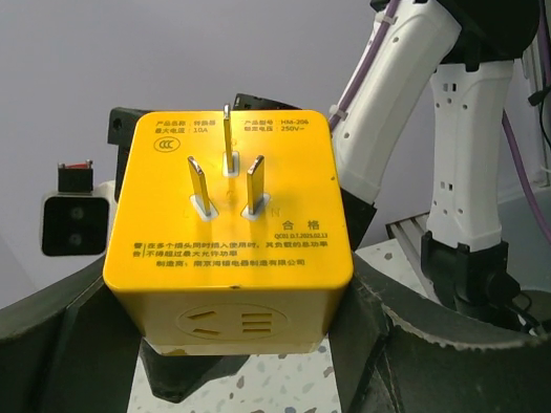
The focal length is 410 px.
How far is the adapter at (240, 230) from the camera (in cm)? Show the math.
Actual size ≈ 5.9 cm
Edge pixels: (112, 230), (345, 230)
Size in the image = 345 − 112 = 233 px
Depth = focal length × actual size ÷ size in the image = 410 × 5.9 ÷ 233 = 10.4 cm
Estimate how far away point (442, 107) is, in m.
0.423
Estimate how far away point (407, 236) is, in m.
0.744
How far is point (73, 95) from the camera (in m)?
0.708
